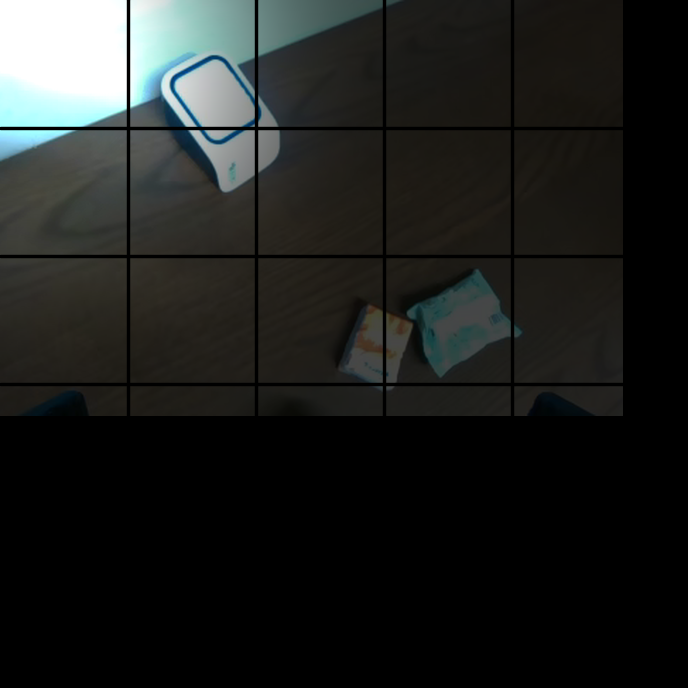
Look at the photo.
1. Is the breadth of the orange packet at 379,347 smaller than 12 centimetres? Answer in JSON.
{"result": true}
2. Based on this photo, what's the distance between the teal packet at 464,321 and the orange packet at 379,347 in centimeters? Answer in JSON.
{"result_cm": 10.3}
